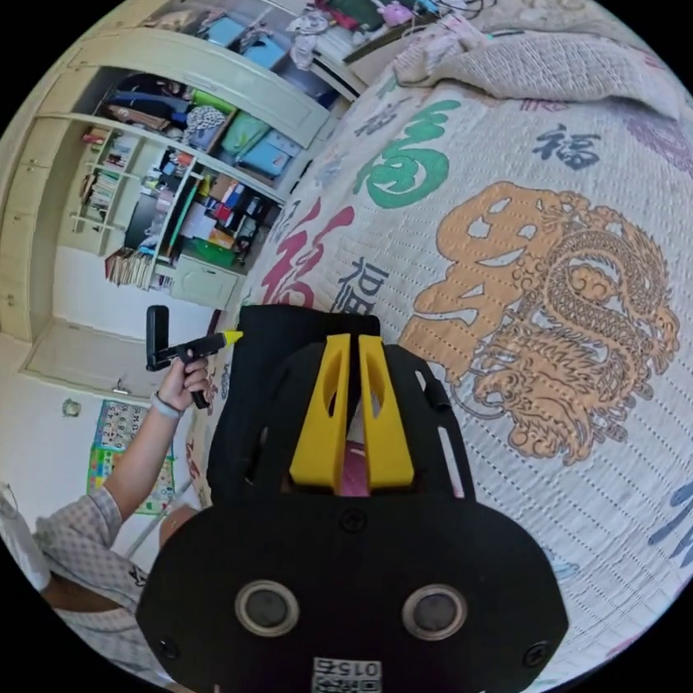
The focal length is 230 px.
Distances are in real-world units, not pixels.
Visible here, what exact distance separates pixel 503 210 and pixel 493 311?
96mm

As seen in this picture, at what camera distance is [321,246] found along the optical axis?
1.062ft

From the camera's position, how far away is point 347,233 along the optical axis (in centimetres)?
28.8

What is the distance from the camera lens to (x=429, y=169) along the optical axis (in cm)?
21.3

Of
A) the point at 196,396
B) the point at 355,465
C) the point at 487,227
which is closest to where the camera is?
the point at 487,227

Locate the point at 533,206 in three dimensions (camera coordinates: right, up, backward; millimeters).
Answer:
(153, 116, -130)

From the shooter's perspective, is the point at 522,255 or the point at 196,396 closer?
the point at 522,255

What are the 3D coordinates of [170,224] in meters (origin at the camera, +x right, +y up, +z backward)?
(-1.658, 1.126, -1.607)

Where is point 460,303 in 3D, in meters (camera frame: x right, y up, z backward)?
(0.091, 0.034, -0.169)

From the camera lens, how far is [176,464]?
5.357ft

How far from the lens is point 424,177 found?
0.217 meters

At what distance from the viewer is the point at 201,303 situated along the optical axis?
215.0cm

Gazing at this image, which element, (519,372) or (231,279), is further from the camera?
(231,279)

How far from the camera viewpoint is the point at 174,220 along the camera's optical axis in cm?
162.9

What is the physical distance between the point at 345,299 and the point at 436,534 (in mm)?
251

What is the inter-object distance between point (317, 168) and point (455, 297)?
1.633 feet

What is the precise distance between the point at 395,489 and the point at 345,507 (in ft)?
0.059

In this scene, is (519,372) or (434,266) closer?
(519,372)

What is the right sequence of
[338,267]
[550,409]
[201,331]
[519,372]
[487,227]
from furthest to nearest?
[201,331] > [338,267] > [487,227] > [519,372] > [550,409]

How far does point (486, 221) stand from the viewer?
0.162 metres

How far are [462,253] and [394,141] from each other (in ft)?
0.698

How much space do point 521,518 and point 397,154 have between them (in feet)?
1.284

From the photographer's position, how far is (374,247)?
25.2cm
